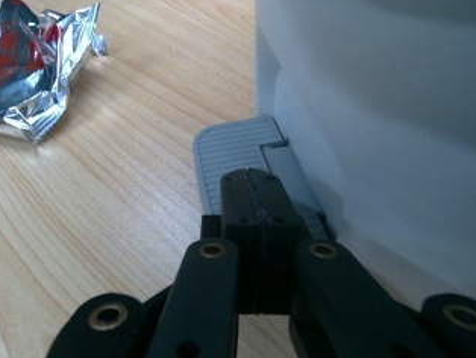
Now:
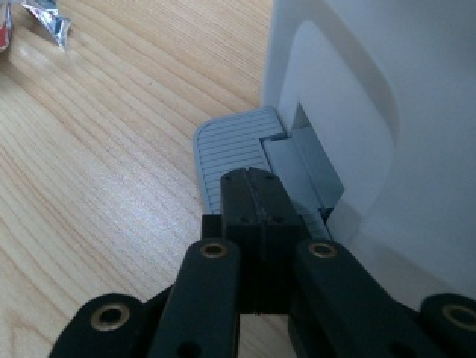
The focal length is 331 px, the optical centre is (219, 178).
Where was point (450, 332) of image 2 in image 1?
on the gripper
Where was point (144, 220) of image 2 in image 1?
[157, 249]
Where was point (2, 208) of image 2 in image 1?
[36, 245]
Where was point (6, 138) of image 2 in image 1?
[37, 182]
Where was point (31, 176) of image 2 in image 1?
[59, 215]
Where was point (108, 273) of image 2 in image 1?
hidden
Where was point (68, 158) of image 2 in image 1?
[90, 196]
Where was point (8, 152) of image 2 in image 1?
[39, 194]
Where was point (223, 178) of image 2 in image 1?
on the gripper
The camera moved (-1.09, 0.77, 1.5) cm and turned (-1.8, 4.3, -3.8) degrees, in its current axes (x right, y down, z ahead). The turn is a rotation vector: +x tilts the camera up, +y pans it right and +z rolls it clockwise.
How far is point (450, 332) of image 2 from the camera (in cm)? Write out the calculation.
In image 1: it moves with the camera, so can't triangulate
Depth by eye: about 5.1 cm
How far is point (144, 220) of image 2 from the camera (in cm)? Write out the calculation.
In image 1: (157, 249)
Lens distortion: small
With the camera's turn undone = (157, 249) rotated by (1.8, -4.3, 3.8) degrees = (127, 234)
Shift in x = 127 - 144 = -17 px
Pixels from centre = 127 - 219 = -92 px
Depth = (focal length * move right - pixels from centre * move ahead) / shift = (331 * (-1.09) - (-92) * 1.5) / (-17) = (-360.79 - (-138)) / (-17) = -222.79 / (-17) = 13.1 cm
